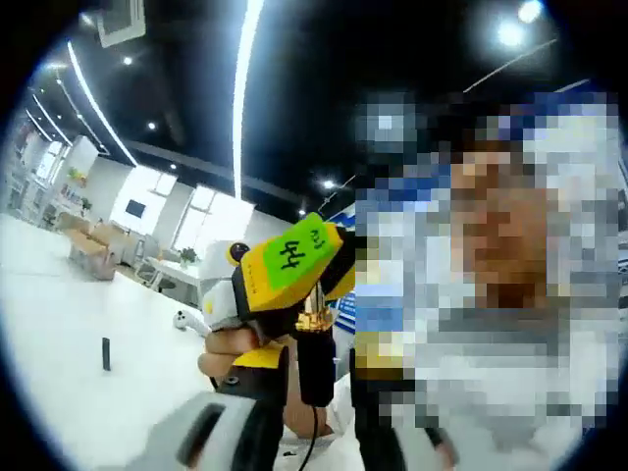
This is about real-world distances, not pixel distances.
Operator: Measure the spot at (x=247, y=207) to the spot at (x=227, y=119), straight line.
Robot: 2.47 meters.
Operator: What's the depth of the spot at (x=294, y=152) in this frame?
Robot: 2.96 meters.
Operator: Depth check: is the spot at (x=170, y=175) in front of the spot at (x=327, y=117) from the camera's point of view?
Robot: No.
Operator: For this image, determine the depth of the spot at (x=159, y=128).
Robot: 2.55 meters.
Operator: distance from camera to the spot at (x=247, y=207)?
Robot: 4.69 meters.
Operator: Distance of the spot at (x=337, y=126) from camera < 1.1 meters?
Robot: No.
